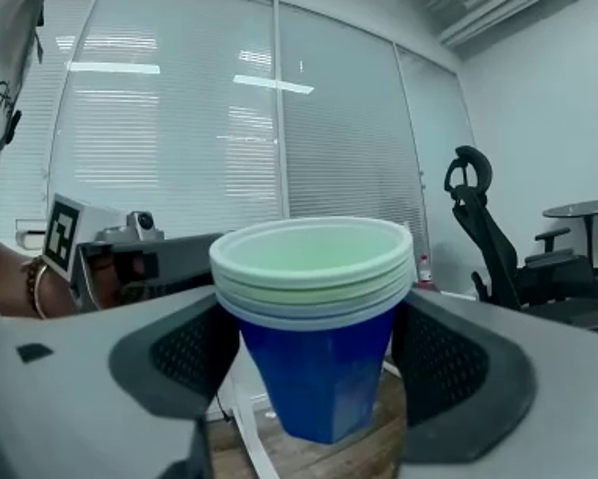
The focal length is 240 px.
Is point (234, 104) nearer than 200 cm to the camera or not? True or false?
True
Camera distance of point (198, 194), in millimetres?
1021 mm
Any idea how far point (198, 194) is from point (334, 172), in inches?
28.5 in
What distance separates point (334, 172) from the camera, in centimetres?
127.5 cm
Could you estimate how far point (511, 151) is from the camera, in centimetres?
175.6 cm
